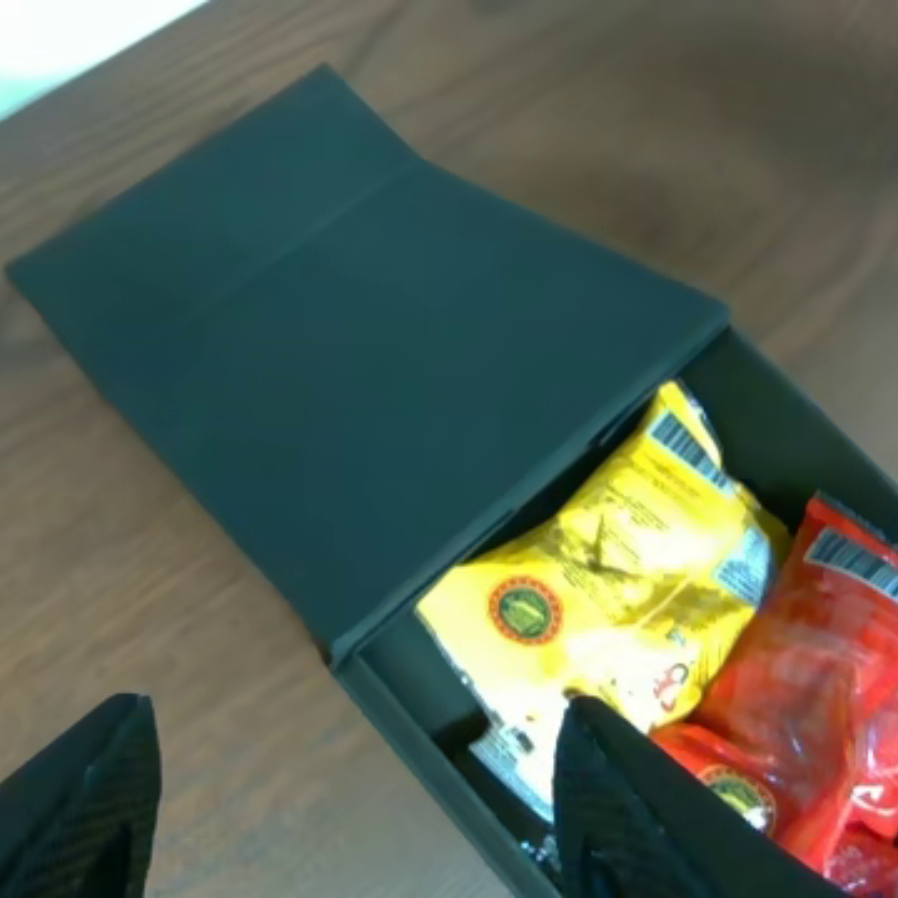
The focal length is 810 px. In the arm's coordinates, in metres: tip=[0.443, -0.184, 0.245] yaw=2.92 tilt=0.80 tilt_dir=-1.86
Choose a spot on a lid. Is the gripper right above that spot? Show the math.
Lid: at (370, 347)
Going straight down, the gripper lands at: (303, 739)
Error right in the image ≈ 0.022 m
Error up in the image ≈ 0.155 m
Image right, in the arm's axes = (cos(yaw), sin(yaw)) = (cos(2.92), sin(2.92)) = (-0.976, 0.220)
Image up, in the arm's axes = (-sin(yaw), cos(yaw)) = (-0.220, -0.976)
Move = error right × image right + error up × image up = 0.022 × (-0.976, 0.220) + 0.155 × (-0.220, -0.976) = (-0.056, -0.146) m
Target = tip + move = (0.443, -0.184) + (-0.056, -0.146) = (0.387, -0.330) m
Distance to move = √((-0.056)² + (-0.146)²) = 0.156 m
Lined up (within 0.02 m)? 0.156 ≥ 0.02, so no
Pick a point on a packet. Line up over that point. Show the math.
Packet: at (602, 609)
Going straight down, the gripper lands at: (303, 739)
Error right in the image ≈ 0.109 m
Error up in the image ≈ 0.046 m
Image right, in the arm's axes = (cos(yaw), sin(yaw)) = (cos(2.92), sin(2.92)) = (-0.976, 0.220)
Image up, in the arm's axes = (-sin(yaw), cos(yaw)) = (-0.220, -0.976)
Move = error right × image right + error up × image up = 0.109 × (-0.976, 0.220) + 0.046 × (-0.220, -0.976) = (-0.117, -0.021) m
Target = tip + move = (0.443, -0.184) + (-0.117, -0.021) = (0.326, -0.205) m
Distance to move = √((-0.117)² + (-0.021)²) = 0.119 m
Lined up to begin with (within 0.02 m)? 0.119 ≥ 0.02, so no
